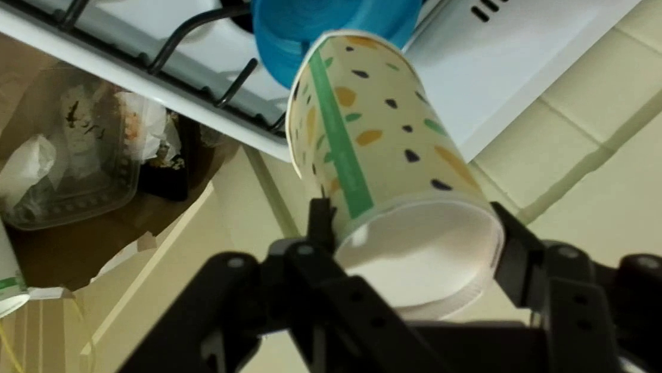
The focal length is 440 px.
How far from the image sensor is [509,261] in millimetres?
140

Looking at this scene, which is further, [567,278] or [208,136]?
[208,136]

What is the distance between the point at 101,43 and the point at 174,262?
29.84 inches

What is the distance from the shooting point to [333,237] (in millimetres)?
144

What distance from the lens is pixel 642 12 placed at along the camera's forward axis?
37.2 cm

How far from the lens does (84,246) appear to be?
0.54 metres

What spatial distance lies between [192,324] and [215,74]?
0.32 m

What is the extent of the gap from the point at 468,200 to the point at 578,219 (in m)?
0.27

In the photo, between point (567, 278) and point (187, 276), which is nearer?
point (567, 278)

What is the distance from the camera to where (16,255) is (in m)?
0.48

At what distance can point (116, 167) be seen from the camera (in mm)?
597

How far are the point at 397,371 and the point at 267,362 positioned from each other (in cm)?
64.1

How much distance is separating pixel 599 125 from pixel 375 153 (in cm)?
30.8

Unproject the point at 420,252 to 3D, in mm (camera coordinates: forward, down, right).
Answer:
(153, 23, 31)

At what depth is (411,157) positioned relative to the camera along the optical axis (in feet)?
0.49

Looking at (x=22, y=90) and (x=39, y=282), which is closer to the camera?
(x=22, y=90)

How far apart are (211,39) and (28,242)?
352 millimetres

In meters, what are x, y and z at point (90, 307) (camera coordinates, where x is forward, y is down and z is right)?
(1.262, 0.350, -0.696)

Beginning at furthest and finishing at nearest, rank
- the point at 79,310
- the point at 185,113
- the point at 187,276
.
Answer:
the point at 79,310, the point at 187,276, the point at 185,113

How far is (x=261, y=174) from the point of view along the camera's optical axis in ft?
2.11

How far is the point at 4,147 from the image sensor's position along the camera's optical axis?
1.452 feet

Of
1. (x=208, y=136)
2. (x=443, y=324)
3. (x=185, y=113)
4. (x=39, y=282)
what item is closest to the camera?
(x=443, y=324)

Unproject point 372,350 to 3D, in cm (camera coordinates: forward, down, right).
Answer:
(7.8, 2.9, 0.7)
